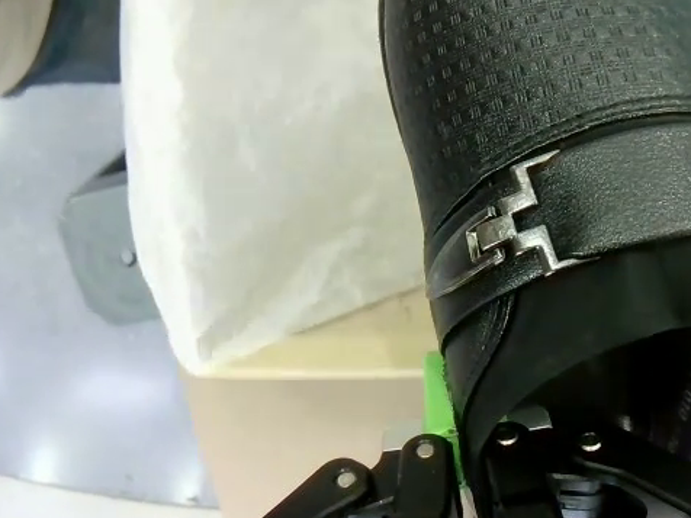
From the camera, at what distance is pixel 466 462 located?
10.9 centimetres

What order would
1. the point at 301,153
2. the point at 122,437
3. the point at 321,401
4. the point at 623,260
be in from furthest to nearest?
1. the point at 122,437
2. the point at 321,401
3. the point at 301,153
4. the point at 623,260

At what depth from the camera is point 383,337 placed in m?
0.27

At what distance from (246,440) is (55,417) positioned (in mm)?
1535

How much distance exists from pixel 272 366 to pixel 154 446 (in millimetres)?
1558

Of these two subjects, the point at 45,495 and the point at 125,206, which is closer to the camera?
the point at 125,206

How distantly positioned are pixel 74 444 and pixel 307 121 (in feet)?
6.00

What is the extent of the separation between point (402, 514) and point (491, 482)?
0.069 ft

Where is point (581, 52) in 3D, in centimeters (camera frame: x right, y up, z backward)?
(4.6, 4.1, -9.0)

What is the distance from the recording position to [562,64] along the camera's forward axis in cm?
9.1

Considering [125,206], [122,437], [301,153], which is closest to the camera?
[301,153]

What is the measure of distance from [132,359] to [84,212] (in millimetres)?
697

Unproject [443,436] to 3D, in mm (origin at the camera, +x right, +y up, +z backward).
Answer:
(23, -42, -117)

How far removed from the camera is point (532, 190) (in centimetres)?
9.3

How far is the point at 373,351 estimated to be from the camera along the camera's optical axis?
0.27 metres

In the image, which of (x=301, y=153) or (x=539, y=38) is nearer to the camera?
(x=539, y=38)

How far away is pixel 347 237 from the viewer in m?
0.26

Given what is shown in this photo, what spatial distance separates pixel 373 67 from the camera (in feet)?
0.74

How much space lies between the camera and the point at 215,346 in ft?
0.81

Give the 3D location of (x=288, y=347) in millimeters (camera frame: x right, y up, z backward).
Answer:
(-30, -45, -264)

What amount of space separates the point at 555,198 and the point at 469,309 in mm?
28

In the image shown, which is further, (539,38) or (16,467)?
(16,467)

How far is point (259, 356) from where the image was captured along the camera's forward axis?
10.19 inches
